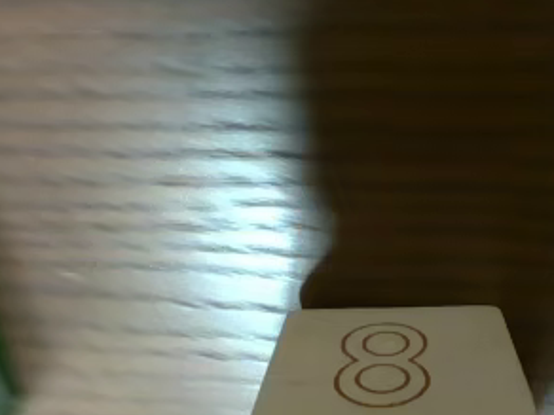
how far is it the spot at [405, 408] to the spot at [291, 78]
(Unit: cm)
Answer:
4.1 centimetres
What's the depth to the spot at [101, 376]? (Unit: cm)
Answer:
10.8 centimetres
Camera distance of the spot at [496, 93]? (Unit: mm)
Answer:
70 millimetres
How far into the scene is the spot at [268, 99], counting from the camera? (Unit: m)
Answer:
0.078 metres
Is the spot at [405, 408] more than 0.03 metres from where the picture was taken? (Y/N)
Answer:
Y
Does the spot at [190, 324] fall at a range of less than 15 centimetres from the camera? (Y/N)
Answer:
Y
